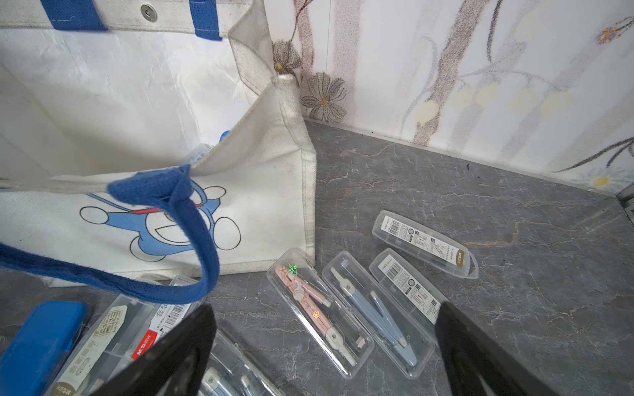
What is the up/down distance the TCP must travel in the tool frame to align with the blue bag handle at pixel 159,188?
up by 3.9 cm

How far in the gripper's pointing direction does the blue bag handle at pixel 159,188 lie beyond the fingertips?
3.9 cm

How far must I translate sideways so my jaws align with the blue bag handle at pixel 159,188?
left by 8.3 cm

